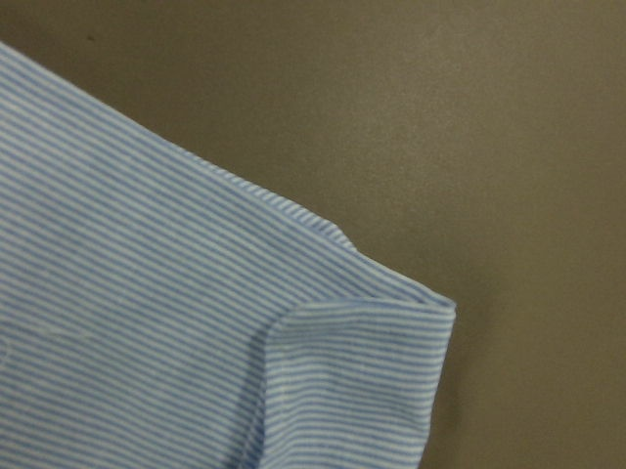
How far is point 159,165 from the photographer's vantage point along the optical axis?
0.14 metres

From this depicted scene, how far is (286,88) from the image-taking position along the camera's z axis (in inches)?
6.28

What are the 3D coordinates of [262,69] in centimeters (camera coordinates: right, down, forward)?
(-1.8, -5.7, 15.8)

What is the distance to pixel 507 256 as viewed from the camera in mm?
177

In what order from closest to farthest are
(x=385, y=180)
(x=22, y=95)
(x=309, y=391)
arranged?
(x=22, y=95)
(x=309, y=391)
(x=385, y=180)

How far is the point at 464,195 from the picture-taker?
0.17 metres

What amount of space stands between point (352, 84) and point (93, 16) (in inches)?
3.51

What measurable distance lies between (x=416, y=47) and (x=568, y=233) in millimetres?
97

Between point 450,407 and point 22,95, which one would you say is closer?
point 22,95

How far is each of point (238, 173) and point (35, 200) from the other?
0.197 feet

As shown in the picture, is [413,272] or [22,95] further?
[413,272]

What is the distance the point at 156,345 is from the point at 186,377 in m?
0.01

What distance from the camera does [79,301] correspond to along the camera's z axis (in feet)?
0.42

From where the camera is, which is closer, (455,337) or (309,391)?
(309,391)

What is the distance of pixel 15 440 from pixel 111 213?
6.8 cm

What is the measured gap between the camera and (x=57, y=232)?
4.97 inches

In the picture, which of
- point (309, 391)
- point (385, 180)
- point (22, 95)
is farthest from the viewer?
point (385, 180)

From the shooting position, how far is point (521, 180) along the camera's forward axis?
181 mm

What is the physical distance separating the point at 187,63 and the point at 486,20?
11.8cm

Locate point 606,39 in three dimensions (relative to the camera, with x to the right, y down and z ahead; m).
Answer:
(0.126, -0.084, 0.194)

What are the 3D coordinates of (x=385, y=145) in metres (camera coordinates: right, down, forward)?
(0.026, -0.033, 0.168)

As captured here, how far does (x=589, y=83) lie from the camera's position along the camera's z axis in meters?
0.19

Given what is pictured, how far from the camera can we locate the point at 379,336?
14.5 centimetres
